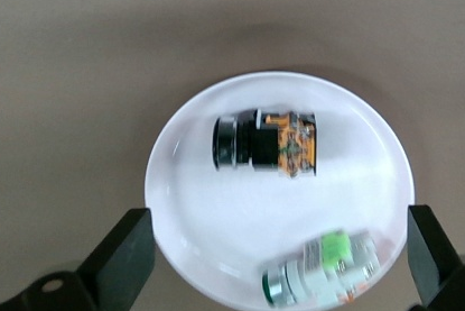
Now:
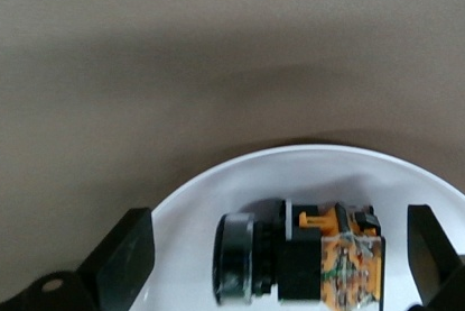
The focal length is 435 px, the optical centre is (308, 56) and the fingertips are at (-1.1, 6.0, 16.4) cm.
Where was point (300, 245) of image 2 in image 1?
[265, 132]
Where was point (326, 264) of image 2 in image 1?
[281, 143]
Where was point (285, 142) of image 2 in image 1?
[258, 72]
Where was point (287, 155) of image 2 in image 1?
[259, 79]
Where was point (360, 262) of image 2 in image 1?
[301, 142]
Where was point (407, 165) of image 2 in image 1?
[337, 87]
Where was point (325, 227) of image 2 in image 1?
[281, 123]
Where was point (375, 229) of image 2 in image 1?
[313, 125]
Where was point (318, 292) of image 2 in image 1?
[277, 160]
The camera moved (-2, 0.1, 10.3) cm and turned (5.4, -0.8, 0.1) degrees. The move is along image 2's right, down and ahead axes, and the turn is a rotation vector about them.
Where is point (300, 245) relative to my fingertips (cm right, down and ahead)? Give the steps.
Same point in image 1: (265, 132)
Lens distortion: small
With the camera's turn undone = (265, 132) rotated by (-5.4, 0.8, -0.1) degrees = (270, 175)
Parallax in y = 175 - 245 = -70 px
Pixels from centre = 175 - 56 = 119 px
Depth = (focal length · move down - pixels from centre · move ahead) / parallax = (435 · 0.1 - 119 · 10.3) / (-70) = (43.5 - 1225.7) / (-70) = -1182.2 / (-70) = 16.9 cm
Right of the camera = (x - centre x) · depth / focal length = (300 - 308) · 16.9 / 435 = -0.3 cm
Down from the camera = (y - centre y) · depth / focal length = (245 - 56) · 16.9 / 435 = 7.3 cm
From the fingertips = (right, down, depth) - fingertips = (-0.3, 7.3, 16.9) - (-1.1, 6.0, 16.4) = (0.8, 1.3, 0.5) cm
Between the fingers? maybe
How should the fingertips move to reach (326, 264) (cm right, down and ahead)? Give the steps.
Same point in image 1: (281, 143)
Lens distortion: small
With the camera's turn undone = (281, 143) rotated by (-5.4, 0.8, -0.1) degrees = (287, 187)
Parallax in y = 187 - 264 = -77 px
Pixels from centre = 187 - 56 = 131 px
Depth = (focal length · move down - pixels from centre · move ahead) / parallax = (435 · 0.1 - 131 · 10.3) / (-77) = (43.5 - 1349.3) / (-77) = -1305.8 / (-77) = 17.0 cm
Right of the camera = (x - centre x) · depth / focal length = (326 - 308) · 17.0 / 435 = 0.7 cm
Down from the camera = (y - centre y) · depth / focal length = (264 - 56) · 17.0 / 435 = 8.1 cm
From the fingertips = (right, down, depth) - fingertips = (0.7, 8.1, 17.0) - (-1.1, 6.0, 16.4) = (1.8, 2.1, 0.6) cm
Between the fingers? no
